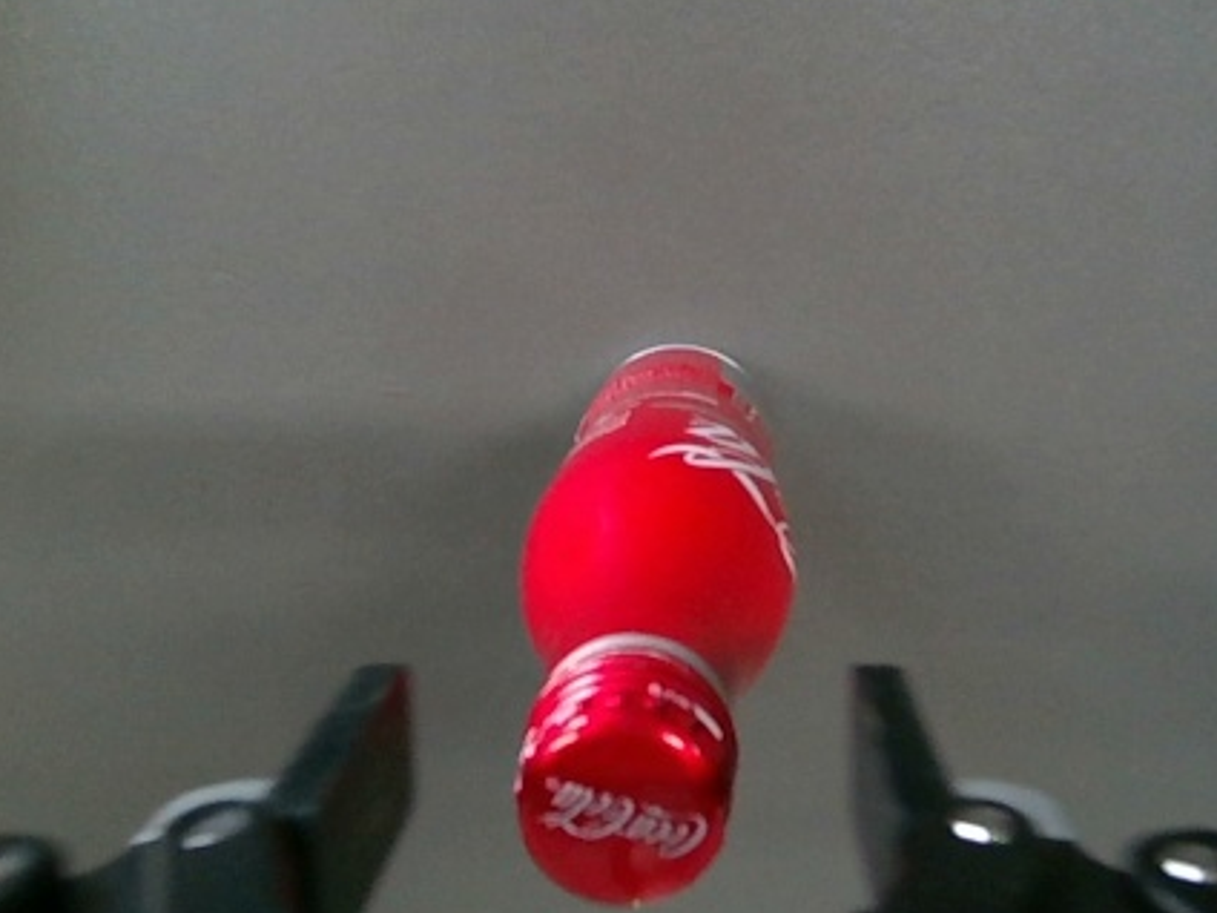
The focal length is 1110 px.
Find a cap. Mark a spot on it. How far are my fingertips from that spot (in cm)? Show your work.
Where the fingertips would meet: at (615, 711), depth ≈ 15.5 cm
Cap: at (624, 788), depth ≈ 12.9 cm
Ahead = object depth - fingertip depth = 12.9 - 15.5 = -2.6 cm
Right of the fingertips ≈ 0.3 cm
Down from the fingertips ≈ 0.0 cm
Distance = √(ahead² + right² + down²) = √((-2.6)² + 0.3² + 0.0²) = 2.6 cm
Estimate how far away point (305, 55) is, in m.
0.299
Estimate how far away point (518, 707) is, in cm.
32.6
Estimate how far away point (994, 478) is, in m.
0.312
